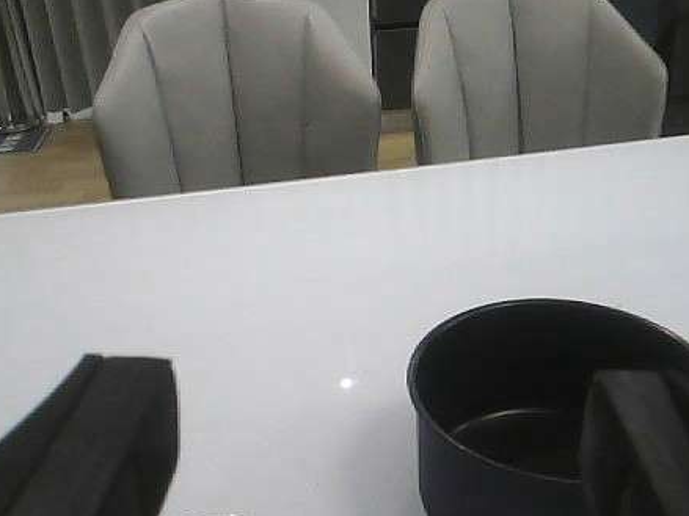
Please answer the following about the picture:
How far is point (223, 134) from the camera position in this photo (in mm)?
1410

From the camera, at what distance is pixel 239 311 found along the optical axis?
68.4cm

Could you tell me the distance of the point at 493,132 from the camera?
145.9 cm

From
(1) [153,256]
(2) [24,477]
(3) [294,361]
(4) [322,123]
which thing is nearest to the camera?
(2) [24,477]

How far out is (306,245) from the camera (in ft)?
2.614

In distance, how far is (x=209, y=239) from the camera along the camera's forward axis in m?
0.820

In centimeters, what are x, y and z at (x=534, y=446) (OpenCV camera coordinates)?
(12.4, 12.2, 50.1)

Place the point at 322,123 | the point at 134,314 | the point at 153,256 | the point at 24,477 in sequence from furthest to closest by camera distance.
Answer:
the point at 322,123 → the point at 153,256 → the point at 134,314 → the point at 24,477

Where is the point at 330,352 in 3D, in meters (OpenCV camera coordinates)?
(-0.011, 0.075, 0.617)

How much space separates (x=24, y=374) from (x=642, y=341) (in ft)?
1.499

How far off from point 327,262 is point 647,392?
662 millimetres

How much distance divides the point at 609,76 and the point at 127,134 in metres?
0.870

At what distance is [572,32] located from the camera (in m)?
1.428

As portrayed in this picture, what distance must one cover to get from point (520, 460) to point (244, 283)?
332 millimetres

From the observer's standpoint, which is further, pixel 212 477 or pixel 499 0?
pixel 499 0

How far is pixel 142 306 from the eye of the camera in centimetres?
70.0

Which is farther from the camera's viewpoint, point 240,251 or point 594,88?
point 594,88

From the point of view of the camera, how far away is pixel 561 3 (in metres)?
1.428

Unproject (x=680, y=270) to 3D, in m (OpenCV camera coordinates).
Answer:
(0.313, 0.012, 0.707)

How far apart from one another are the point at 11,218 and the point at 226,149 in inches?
22.32

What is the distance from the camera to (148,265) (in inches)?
30.37

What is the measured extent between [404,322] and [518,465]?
189 mm

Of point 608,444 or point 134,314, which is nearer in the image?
point 608,444
